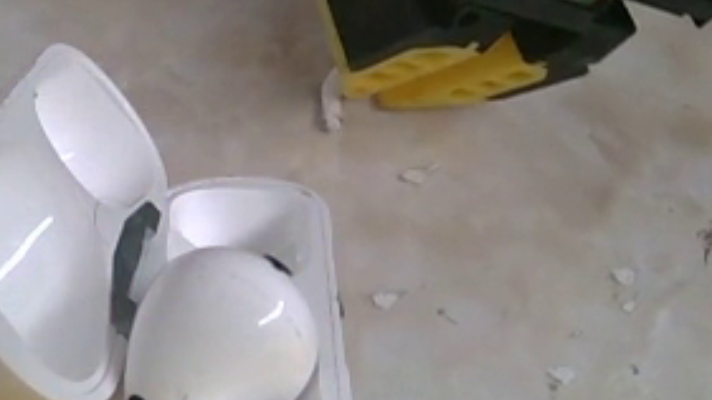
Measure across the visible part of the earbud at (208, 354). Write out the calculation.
True span ≈ 1.5 cm
Opposite edges: (127, 354), (315, 354)
Apparent span = 315 - 127 = 188 px
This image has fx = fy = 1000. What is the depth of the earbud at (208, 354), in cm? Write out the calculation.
Distance = focal length · true span / apparent span = 1000 · 1.5 / 188 = 8.0 cm
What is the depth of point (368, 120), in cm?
34.5
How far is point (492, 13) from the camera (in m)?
0.270
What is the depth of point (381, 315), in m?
0.292
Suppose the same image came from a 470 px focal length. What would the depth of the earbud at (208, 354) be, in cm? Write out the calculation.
Distance = focal length · true span / apparent span = 470 · 1.5 / 188 = 3.8 cm
